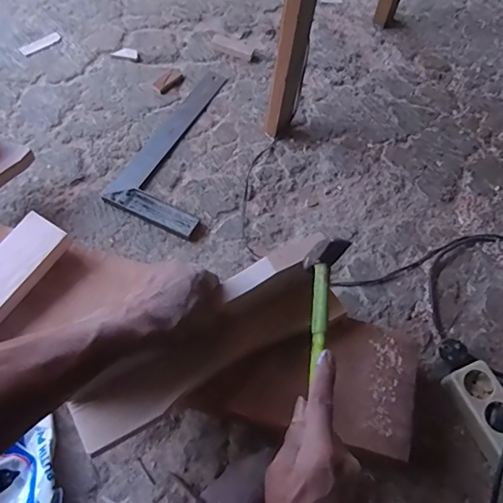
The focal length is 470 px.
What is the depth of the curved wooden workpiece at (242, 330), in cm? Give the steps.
Opposite edges: (73, 421), (311, 278)
True size ≈ 30.9 cm
Size in pixels = √((311 − 73)² + (421 − 278)²) = 278 px
Distance = focal length × true size / size in pixels = 470 × 30.9 / 278 = 52.2 cm
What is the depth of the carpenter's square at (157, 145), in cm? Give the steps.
Opposite edges: (214, 72), (145, 220)
True size ≈ 28.1 cm
Size in pixels = √((214 − 145)² + (220 − 72)²) = 163 px
Distance = focal length × true size / size in pixels = 470 × 28.1 / 163 = 81.0 cm
